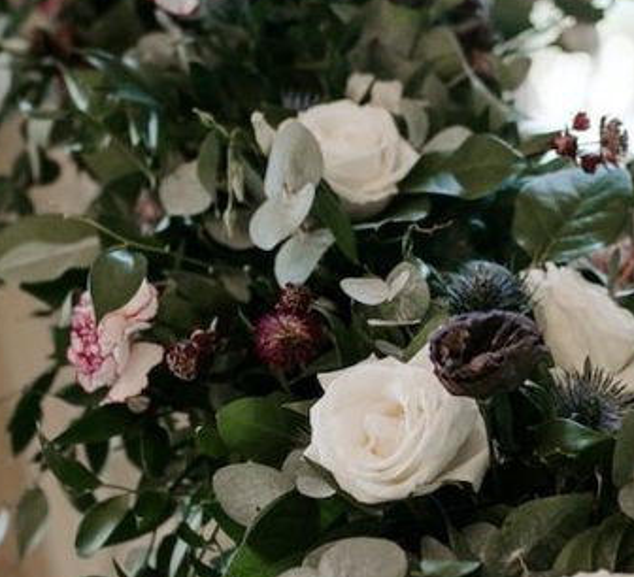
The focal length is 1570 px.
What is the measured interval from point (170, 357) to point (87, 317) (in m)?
0.05

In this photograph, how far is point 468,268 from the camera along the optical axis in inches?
31.4

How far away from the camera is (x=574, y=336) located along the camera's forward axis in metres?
0.76

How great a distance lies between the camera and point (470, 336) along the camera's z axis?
0.66 meters

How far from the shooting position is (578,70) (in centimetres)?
406

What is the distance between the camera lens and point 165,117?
3.38 feet

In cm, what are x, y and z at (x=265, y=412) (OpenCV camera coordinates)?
(-2, 6, 75)

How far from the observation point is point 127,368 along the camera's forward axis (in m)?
0.86

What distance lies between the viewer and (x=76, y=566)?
61.8 inches

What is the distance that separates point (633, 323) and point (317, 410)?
179 mm

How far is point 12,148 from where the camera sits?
1.96m

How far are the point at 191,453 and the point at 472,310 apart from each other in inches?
10.5

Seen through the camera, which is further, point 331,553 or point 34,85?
point 34,85

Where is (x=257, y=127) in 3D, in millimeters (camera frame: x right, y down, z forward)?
(-33, -90, 885)

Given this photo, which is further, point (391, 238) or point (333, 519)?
point (391, 238)

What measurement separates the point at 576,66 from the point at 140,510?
3268 mm

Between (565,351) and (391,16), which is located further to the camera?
(391,16)

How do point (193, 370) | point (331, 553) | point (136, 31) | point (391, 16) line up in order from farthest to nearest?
1. point (136, 31)
2. point (391, 16)
3. point (193, 370)
4. point (331, 553)

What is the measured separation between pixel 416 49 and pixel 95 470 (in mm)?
345

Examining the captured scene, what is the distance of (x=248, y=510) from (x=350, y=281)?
0.13 meters

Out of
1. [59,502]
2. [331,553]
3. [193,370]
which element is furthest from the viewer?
[59,502]

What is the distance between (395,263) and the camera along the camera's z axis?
90 centimetres

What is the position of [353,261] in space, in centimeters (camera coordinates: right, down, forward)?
(2, -1, 84)
